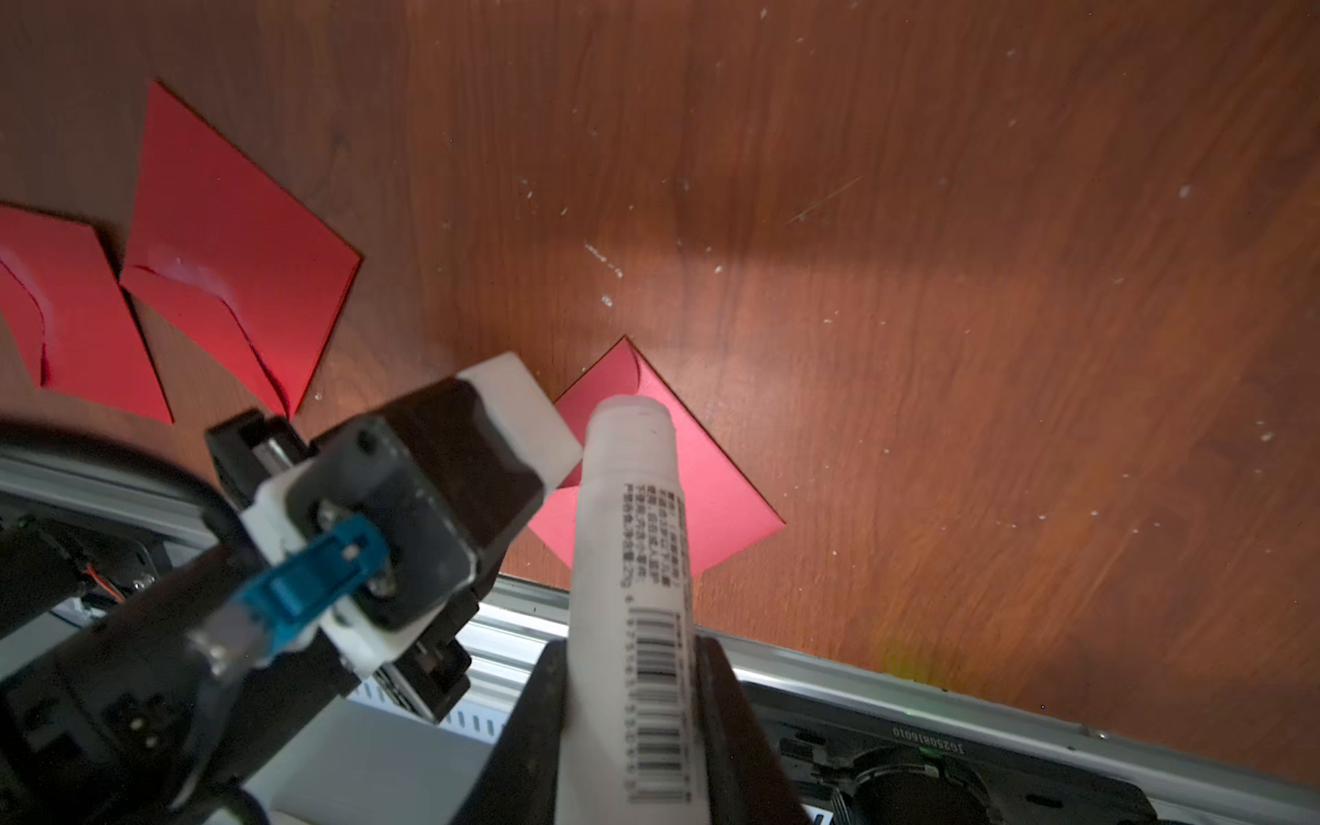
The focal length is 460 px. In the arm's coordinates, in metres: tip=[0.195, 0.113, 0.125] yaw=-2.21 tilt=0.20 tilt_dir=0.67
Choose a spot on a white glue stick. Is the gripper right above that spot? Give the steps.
White glue stick: pixel (630, 740)
Where the gripper would land: (691, 419)
Error right in the image ≈ 0.002 m
Error up in the image ≈ 0.013 m (measured parallel to the ground, though from here the point appears below the landing spot)
Image right, in the arm's axes = (cos(yaw), sin(yaw)) = (cos(-2.21), sin(-2.21)) = (-0.597, -0.803)
Image up, in the arm's axes = (-sin(yaw), cos(yaw)) = (0.803, -0.597)
Move = error right · image right + error up · image up = 0.002 · (-0.597, -0.803) + 0.013 · (0.803, -0.597) = (0.009, -0.009) m
Target = tip + move = (0.195, 0.113) + (0.009, -0.009) = (0.204, 0.104) m
Length of the move = √(0.009² + (-0.009)²) = 0.013 m
Lined up (within 0.02 m)? 0.013 < 0.02, so yes
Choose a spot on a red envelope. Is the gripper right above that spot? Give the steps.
Red envelope: pixel (107, 376)
Where the gripper would land: (691, 419)
Error right in the image ≈ -0.336 m
Error up in the image ≈ -0.011 m (measured parallel to the ground, though from here the point appears above the landing spot)
Image right, in the arm's axes = (cos(yaw), sin(yaw)) = (cos(-2.21), sin(-2.21)) = (-0.597, -0.803)
Image up, in the arm's axes = (-sin(yaw), cos(yaw)) = (0.803, -0.597)
Move = error right · image right + error up · image up = -0.336 · (-0.597, -0.803) + (-0.011) · (0.803, -0.597) = (0.192, 0.276) m
Target = tip + move = (0.195, 0.113) + (0.192, 0.276) = (0.387, 0.389) m
Length of the move = √(0.192² + 0.276²) = 0.336 m
Lined up (within 0.02 m)? 0.336 ≥ 0.02, so no
